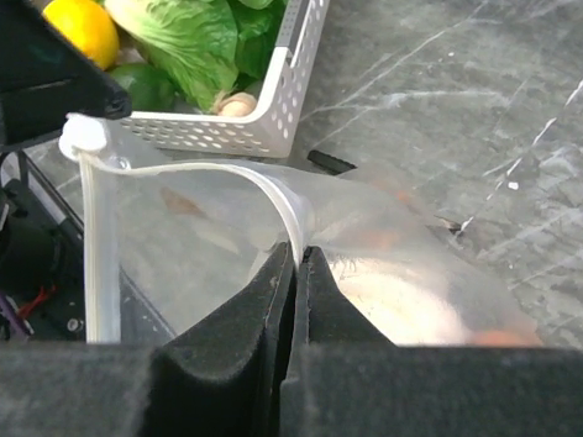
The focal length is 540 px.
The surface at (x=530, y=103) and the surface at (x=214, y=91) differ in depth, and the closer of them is the surface at (x=530, y=103).
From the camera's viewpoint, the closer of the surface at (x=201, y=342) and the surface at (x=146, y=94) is the surface at (x=201, y=342).
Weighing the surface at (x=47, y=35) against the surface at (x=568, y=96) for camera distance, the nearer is the surface at (x=47, y=35).
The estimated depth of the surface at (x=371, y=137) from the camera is 43.6 centimetres.
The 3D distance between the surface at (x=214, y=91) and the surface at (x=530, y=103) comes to 25.8 centimetres.
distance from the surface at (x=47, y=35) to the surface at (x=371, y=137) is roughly 26.3 centimetres
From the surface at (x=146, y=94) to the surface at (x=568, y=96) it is 34.2 centimetres.
